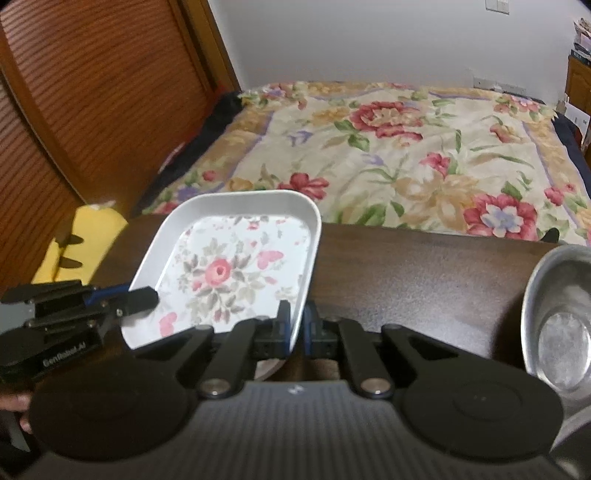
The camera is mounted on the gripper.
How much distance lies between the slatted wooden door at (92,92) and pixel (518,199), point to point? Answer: The distance is about 121.1 cm.
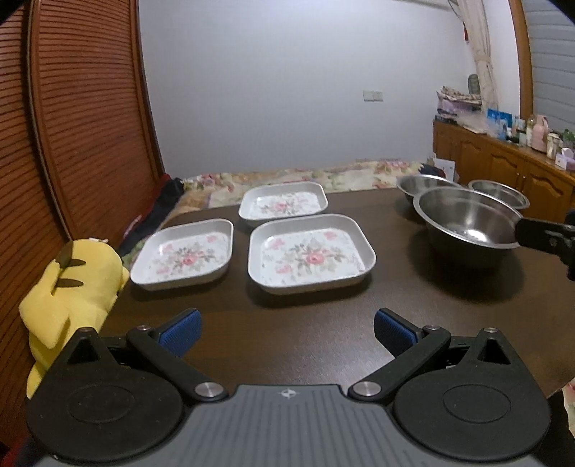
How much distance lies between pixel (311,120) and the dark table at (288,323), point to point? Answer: The distance is about 211.1 cm.
